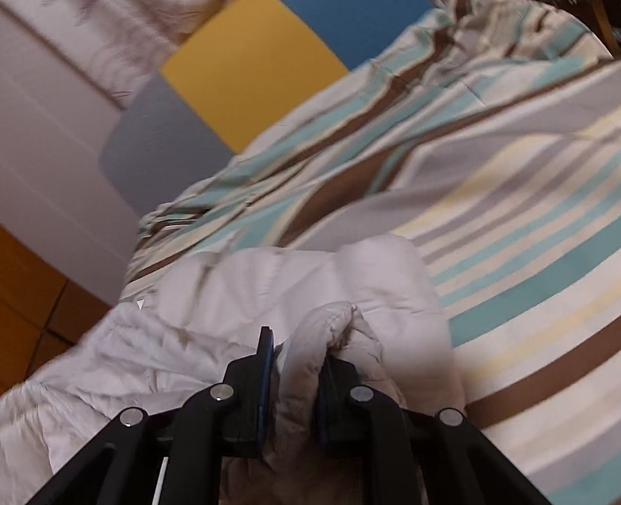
### When you look at this picture and think about how far things are from the camera, which would you say is nearer, the spot at pixel (346, 450) or the spot at pixel (94, 304)? Tell me briefly.
The spot at pixel (346, 450), by the look of it.

### Estimate depth: the spot at pixel (280, 498). [centimeters] Tell me briefly.
7.8 cm.

### Next: depth of the spot at pixel (498, 134) minus depth of the spot at pixel (173, 430). [centimeters] Tell me briefly.
Approximately 11.5 cm.

### Which lies at the greater depth: the spot at pixel (357, 204) or the spot at pixel (129, 278)? Answer in a sentence.
The spot at pixel (129, 278) is the more distant one.

### what's the real distance the spot at pixel (173, 430) to the spot at pixel (498, 134)
[centimeters] Tell me briefly.
Roughly 25.3 cm in a straight line.

